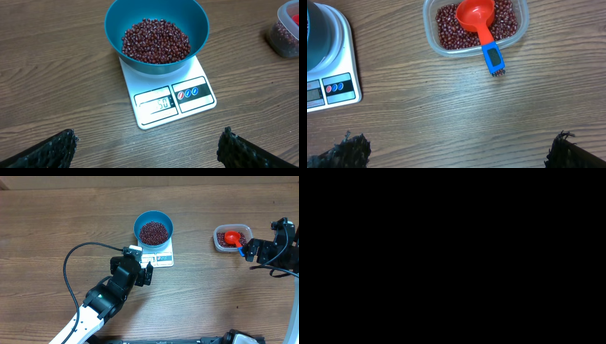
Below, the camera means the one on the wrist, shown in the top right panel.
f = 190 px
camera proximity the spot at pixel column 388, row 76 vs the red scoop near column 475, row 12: The red scoop near column 475, row 12.
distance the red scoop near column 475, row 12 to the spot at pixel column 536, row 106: 20.1 cm.
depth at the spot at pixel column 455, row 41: 32.5 cm.
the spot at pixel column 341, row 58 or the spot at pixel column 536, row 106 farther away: The spot at pixel column 341, row 58.
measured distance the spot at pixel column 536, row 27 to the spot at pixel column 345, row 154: 34.6 cm.
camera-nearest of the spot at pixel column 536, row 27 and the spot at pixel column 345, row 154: The spot at pixel column 345, row 154.
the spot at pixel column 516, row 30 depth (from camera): 29.9 cm.
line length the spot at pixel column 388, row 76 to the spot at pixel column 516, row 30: 26.4 cm.
